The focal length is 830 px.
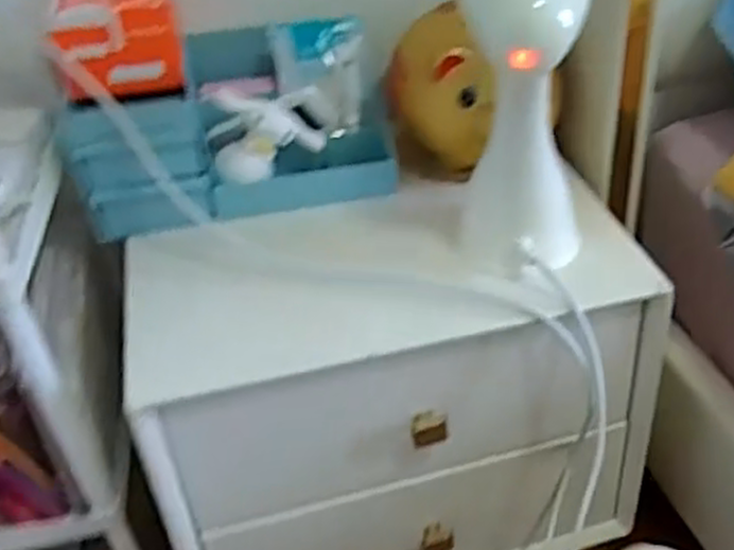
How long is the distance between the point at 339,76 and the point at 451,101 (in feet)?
0.43

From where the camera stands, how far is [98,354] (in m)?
0.83

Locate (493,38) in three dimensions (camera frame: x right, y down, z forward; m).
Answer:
(0.091, -0.168, 0.584)

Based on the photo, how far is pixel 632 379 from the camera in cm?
76.3

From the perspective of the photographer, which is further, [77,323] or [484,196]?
[77,323]

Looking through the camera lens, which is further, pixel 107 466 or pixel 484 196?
pixel 107 466

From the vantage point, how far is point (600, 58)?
0.77m

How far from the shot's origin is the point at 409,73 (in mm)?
810

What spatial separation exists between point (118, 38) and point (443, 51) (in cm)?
28.7

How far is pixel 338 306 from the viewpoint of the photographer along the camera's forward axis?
2.449ft

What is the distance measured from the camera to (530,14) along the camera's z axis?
582 millimetres

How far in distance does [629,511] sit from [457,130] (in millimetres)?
450

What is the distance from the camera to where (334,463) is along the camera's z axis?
73.0cm

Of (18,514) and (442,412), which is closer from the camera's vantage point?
(442,412)

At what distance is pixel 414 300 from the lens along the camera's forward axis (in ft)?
2.48

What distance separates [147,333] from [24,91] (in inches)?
12.03

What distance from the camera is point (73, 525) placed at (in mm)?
795

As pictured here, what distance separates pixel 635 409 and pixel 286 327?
344mm

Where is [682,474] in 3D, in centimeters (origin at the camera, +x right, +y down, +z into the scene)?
(35.5, 22.5, 89.4)

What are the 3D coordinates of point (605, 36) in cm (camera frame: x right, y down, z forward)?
(22.3, -22.4, 75.5)

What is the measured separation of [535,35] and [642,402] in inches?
15.18
